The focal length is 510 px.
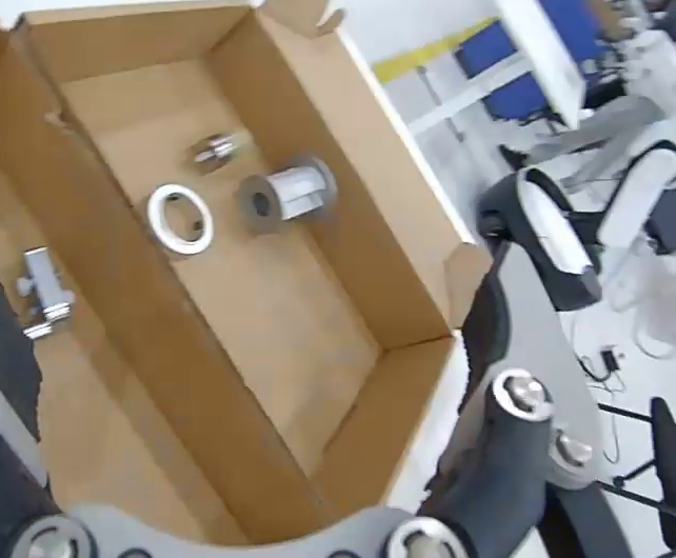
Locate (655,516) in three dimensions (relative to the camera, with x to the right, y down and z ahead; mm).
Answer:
(1589, 1191, 2897)

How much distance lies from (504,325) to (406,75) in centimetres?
284.4

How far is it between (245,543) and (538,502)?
25.6 cm

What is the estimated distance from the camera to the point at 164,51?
341mm

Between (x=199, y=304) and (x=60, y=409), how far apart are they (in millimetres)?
111

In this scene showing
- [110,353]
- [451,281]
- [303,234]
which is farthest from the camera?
[451,281]

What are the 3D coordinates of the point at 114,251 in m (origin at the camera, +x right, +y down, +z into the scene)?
(-0.110, -0.013, 0.235)

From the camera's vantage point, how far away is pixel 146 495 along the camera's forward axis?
253 millimetres

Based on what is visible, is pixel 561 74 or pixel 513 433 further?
pixel 561 74

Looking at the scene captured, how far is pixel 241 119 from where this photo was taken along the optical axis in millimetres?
417

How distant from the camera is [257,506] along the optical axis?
0.920 feet

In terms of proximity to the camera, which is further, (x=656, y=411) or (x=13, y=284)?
(x=656, y=411)

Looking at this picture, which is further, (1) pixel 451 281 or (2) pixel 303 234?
(1) pixel 451 281

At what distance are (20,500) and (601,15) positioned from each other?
347.6 cm

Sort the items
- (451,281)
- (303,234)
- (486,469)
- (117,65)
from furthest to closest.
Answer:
(451,281) > (303,234) > (117,65) > (486,469)

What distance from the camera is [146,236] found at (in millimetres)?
226

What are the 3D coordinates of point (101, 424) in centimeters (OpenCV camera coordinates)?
(-11.8, 7.5, 24.4)

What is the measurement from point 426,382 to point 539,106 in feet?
12.246

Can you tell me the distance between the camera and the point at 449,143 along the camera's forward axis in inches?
115.15

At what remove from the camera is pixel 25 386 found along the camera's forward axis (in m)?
0.087

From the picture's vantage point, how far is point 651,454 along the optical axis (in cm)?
317.6

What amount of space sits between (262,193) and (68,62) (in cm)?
15.5

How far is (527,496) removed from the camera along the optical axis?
77 mm
